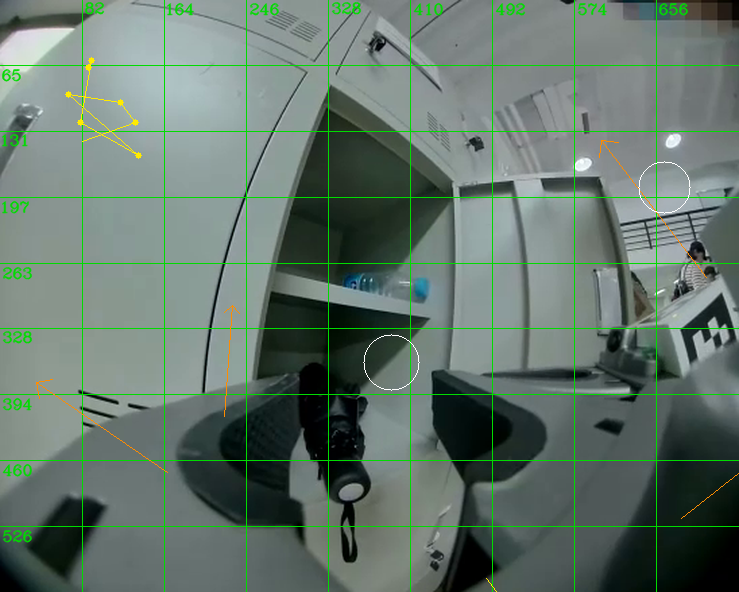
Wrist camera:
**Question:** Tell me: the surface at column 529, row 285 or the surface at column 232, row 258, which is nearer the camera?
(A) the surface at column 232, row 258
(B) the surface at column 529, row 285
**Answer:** A

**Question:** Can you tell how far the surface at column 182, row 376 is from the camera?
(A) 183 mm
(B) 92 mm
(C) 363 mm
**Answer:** B

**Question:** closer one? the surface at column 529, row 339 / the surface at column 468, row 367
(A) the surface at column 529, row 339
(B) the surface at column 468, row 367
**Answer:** A

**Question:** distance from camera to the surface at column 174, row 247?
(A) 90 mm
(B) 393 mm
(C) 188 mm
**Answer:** A

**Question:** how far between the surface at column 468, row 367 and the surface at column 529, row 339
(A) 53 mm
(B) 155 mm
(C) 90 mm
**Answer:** C

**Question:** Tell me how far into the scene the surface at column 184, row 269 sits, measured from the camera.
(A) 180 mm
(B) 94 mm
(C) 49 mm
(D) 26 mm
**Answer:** B

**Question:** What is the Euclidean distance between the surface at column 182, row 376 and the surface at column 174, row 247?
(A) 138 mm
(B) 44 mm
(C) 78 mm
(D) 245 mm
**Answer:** C

